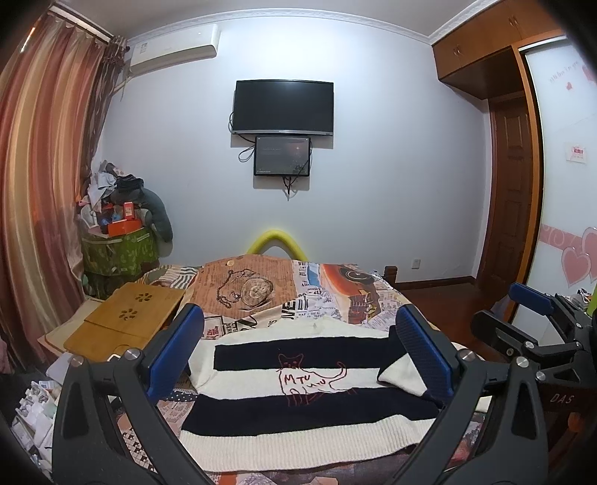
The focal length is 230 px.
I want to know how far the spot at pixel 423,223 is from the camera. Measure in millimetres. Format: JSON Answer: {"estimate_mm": 1819}
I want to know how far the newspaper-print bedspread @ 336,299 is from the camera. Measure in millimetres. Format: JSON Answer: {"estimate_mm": 698}
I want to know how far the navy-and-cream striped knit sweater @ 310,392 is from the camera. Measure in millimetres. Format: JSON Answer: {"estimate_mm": 329}
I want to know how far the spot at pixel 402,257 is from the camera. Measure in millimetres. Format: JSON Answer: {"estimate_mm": 1880}
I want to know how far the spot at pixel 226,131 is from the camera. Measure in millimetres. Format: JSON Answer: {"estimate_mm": 1507}
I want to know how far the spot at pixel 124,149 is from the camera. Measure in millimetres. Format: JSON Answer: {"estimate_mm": 1431}
